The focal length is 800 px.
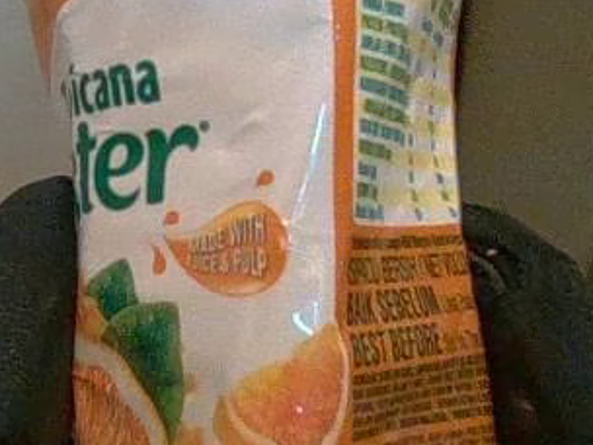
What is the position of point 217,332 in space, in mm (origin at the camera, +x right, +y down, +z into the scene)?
(-7, 10, 70)

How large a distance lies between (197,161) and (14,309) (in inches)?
0.85

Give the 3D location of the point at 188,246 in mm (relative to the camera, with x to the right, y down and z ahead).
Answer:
(-10, 2, 72)

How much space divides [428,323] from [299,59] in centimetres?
2.7

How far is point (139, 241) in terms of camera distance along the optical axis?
7.3 centimetres

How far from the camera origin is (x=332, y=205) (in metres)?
0.072

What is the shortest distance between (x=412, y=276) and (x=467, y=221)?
15mm

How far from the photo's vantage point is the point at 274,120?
7.2 centimetres

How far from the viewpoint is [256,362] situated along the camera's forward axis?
7.0cm

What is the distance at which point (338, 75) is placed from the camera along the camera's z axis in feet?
0.240

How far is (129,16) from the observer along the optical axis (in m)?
0.075

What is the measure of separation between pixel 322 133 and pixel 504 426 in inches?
1.23

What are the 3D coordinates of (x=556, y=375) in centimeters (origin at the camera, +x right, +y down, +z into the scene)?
(2.2, 1.3, 7.1)

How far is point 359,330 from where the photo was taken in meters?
0.072

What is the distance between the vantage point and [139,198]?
74 millimetres

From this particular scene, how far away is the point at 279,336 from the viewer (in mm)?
70
